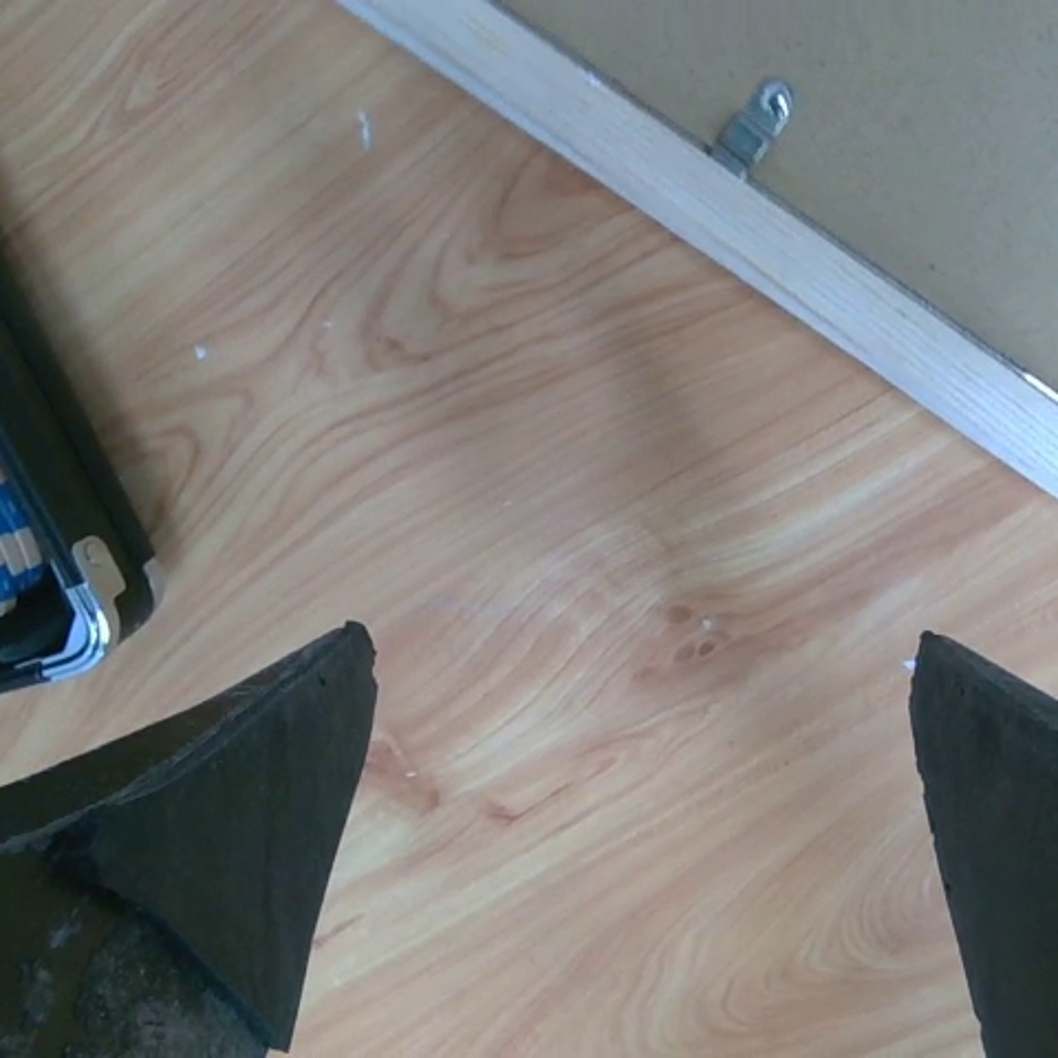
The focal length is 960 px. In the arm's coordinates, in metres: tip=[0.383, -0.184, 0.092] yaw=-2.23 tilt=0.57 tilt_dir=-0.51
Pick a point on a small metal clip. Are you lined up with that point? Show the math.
Small metal clip: at (757, 126)
Going straight down, the gripper lands at: (671, 502)
Offset right in the picture ≈ 0.016 m
Offset up in the picture ≈ 0.083 m
Picture right, in the arm's axes = (cos(yaw), sin(yaw)) = (cos(-2.23), sin(-2.23)) = (-0.612, -0.790)
Picture up, in the arm's axes = (-sin(yaw), cos(yaw)) = (0.790, -0.612)
Move = offset right × picture right + offset up × picture up = 0.016 × (-0.612, -0.790) + 0.083 × (0.790, -0.612) = (0.056, -0.063) m
New position = tip + move = (0.383, -0.184) + (0.056, -0.063) = (0.439, -0.247) m
Distance to move = √(0.056² + (-0.063)²) = 0.084 m
Lined up (within 0.02 m)? 0.084 ≥ 0.02, so no
